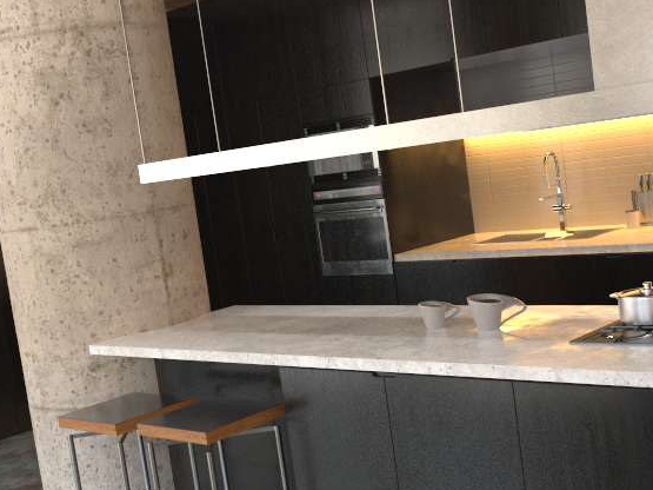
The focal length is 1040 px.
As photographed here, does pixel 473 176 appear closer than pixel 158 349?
No

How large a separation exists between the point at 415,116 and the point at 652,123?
1582 mm

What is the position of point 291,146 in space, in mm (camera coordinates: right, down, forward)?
(-145, -398, 4256)

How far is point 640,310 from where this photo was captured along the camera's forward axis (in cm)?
373

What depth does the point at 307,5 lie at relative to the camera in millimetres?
7435

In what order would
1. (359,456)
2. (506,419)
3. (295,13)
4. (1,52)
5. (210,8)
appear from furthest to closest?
(210,8), (295,13), (1,52), (359,456), (506,419)

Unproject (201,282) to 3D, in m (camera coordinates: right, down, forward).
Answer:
(-0.68, 0.20, 5.64)

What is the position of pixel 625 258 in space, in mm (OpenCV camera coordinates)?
(1710, 81, 6145)

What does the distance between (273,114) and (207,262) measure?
4.84 ft

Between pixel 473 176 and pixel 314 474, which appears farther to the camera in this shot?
pixel 473 176

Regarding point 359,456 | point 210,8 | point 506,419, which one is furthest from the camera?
point 210,8

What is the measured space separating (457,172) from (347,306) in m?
2.94

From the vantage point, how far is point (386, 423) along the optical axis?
3.86 m

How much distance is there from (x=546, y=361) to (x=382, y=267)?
12.8 ft

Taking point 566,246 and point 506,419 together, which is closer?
point 506,419

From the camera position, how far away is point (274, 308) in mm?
5506

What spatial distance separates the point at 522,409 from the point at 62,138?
110 inches

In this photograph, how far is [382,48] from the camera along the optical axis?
23.2ft

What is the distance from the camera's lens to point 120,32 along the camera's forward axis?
17.1 ft

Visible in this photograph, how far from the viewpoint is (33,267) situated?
526 cm

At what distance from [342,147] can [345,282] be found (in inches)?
141

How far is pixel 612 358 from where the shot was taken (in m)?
3.38

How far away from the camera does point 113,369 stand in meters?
5.24
